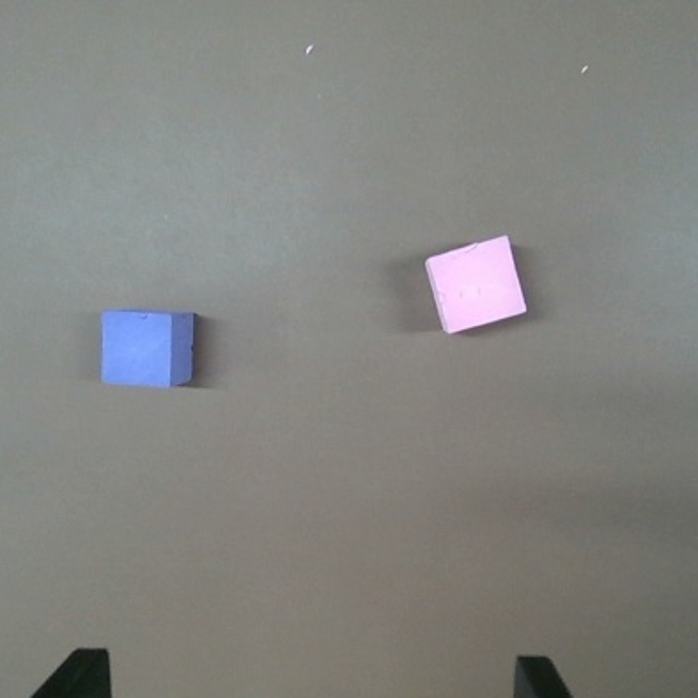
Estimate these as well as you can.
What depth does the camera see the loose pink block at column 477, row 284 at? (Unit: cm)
It's 52.3 cm away.
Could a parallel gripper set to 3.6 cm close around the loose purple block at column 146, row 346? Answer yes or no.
No.
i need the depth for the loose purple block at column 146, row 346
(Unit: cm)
Somewhere near 55.5 cm.
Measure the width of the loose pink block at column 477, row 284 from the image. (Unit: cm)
About 6.5 cm.
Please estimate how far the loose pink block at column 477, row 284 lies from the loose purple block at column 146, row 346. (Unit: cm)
The distance is about 26.8 cm.
